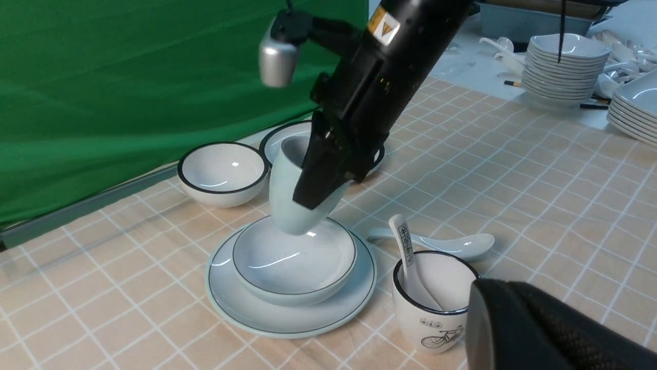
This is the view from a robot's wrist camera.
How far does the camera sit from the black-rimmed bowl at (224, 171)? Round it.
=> 25 in
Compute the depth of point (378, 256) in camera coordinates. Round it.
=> 21 in
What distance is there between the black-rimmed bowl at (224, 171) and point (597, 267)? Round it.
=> 19 in
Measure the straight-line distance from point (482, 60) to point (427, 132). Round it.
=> 17 in
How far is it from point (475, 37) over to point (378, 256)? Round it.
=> 37 in
